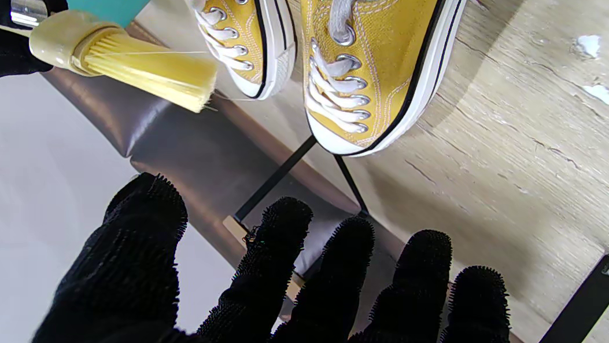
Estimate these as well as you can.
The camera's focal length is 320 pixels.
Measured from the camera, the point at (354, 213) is 53.0 cm away.
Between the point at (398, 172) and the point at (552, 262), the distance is 14.3 cm.
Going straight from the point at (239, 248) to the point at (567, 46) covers 48.0 cm.
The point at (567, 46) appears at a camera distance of 13.6 cm.
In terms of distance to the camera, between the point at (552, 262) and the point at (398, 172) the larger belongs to the point at (398, 172).
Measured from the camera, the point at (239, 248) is 52.5 cm away.
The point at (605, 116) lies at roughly 14.6 cm from the camera.
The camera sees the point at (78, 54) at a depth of 14.7 cm.
